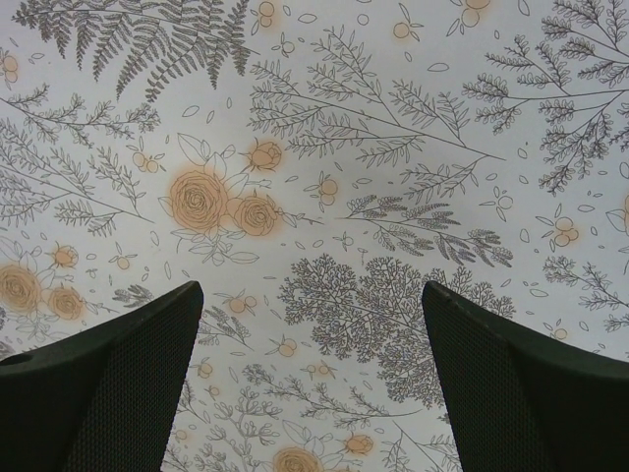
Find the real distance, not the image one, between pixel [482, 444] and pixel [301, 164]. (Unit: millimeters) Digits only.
183
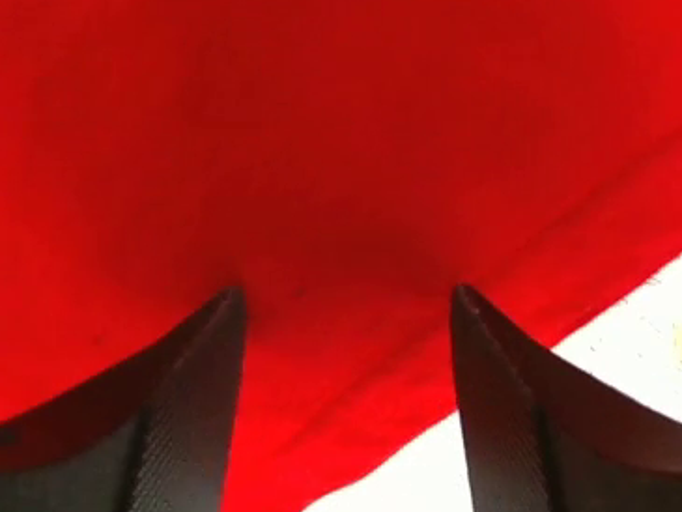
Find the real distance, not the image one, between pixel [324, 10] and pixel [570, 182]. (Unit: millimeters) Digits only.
58
